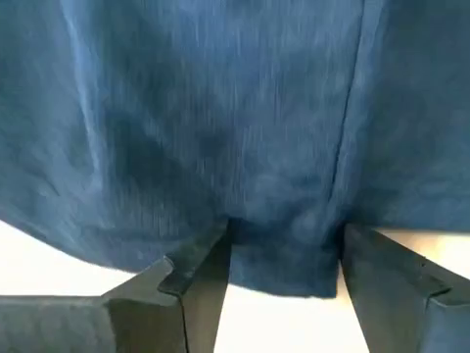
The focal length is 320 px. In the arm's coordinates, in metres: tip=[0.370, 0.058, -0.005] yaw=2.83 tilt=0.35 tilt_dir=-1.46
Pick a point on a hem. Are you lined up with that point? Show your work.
Hem: pixel (282, 265)
Spot straight below the gripper: (289, 234)
Offset right in the picture ≈ -0.003 m
Offset up in the picture ≈ -0.011 m
Picture right, in the arm's axes = (cos(yaw), sin(yaw)) = (cos(2.83), sin(2.83)) = (-0.952, 0.307)
Picture up, in the arm's axes = (-sin(yaw), cos(yaw)) = (-0.307, -0.952)
Move = offset right × picture right + offset up × picture up = -0.003 × (-0.952, 0.307) + (-0.011) × (-0.307, -0.952) = (0.006, 0.010) m
New position = tip + move = (0.370, 0.058) + (0.006, 0.010) = (0.376, 0.068) m
Distance to move = √(0.006² + 0.010²) = 0.012 m
Lined up (within 0.02 m)? 0.012 < 0.02, so yes
